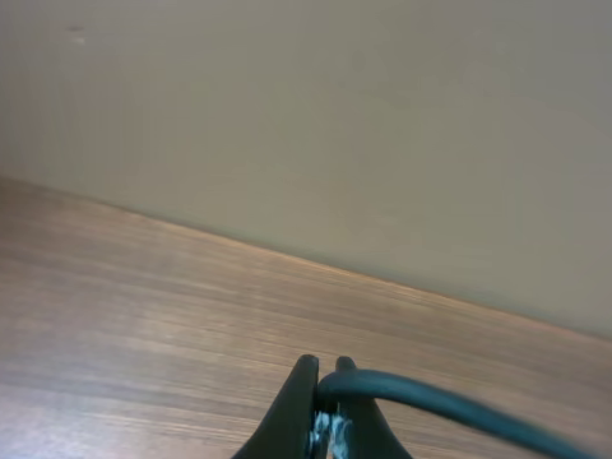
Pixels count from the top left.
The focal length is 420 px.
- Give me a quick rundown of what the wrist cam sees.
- A brown wood-grain surface fills the lower part of the view, with a plain greyish-beige wall-like surface above it. Dark gripper fingers poke in at the bottom, along with a curved dark teal piece running off to the lower right. The rest of the surface in view looks bare.
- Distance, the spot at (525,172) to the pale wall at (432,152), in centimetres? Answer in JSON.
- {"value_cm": 11.7}
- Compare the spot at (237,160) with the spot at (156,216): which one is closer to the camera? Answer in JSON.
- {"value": "spot at (237,160)"}
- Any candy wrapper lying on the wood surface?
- No, there's no candy wrapper in view.
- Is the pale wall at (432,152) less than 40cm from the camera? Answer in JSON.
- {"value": false}
